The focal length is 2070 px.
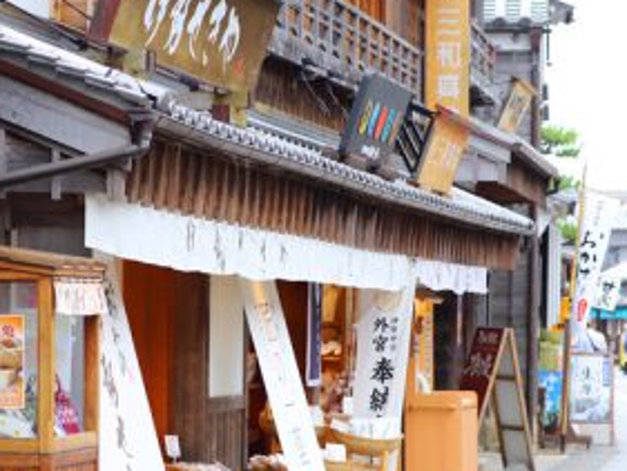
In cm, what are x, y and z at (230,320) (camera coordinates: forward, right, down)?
(1763, -70, 72)

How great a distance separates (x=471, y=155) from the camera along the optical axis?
27564mm

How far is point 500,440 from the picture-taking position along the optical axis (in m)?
25.3

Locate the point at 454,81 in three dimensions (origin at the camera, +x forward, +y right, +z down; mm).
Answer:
(27520, 1863, -2042)

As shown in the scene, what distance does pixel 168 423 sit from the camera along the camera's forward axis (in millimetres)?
16166

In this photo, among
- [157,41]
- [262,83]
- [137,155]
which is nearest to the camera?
[137,155]

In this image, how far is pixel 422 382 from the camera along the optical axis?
2497 centimetres

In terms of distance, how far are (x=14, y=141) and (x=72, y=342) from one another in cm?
149

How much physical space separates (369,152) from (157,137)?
7.71 meters

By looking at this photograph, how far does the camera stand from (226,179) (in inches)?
543

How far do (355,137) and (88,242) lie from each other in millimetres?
7737

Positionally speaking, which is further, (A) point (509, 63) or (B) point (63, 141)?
(A) point (509, 63)

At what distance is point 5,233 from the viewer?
1229 cm

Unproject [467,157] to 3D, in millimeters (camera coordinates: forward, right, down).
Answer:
(27483, 2035, -1034)

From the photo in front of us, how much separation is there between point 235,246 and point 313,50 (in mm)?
7515

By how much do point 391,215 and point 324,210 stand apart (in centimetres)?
262

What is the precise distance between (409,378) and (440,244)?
227 centimetres

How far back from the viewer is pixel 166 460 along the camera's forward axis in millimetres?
15858

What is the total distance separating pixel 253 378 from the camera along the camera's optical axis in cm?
2188

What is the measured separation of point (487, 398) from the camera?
24721mm

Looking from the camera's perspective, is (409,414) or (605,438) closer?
(409,414)

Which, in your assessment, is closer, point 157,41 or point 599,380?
point 157,41

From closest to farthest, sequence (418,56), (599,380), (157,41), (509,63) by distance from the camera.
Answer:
(157,41), (418,56), (599,380), (509,63)
